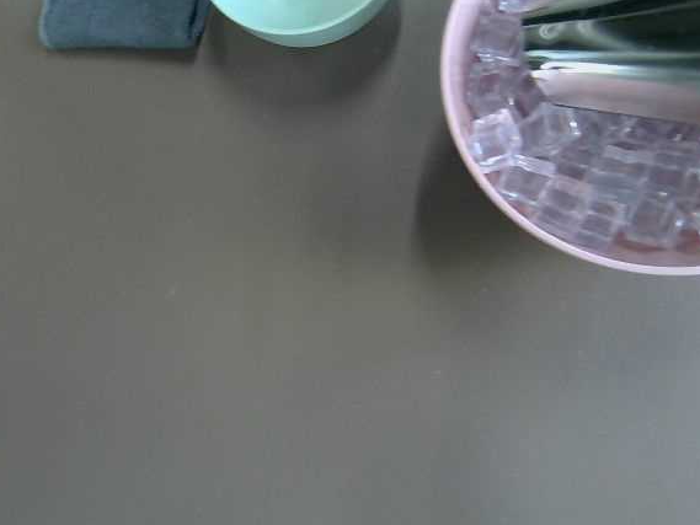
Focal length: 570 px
**Does the spot at pixel (632,518) lie beyond 0.5m of the camera?**
No.

**Does the spot at pixel (176,481) lie beyond 0.52m of the camera?**
No.

**Does the spot at pixel (79,419) lie beyond 0.22m of the camera?**
Yes.

**Does the spot at pixel (31,480) lie beyond 0.6m of the camera?**
No.

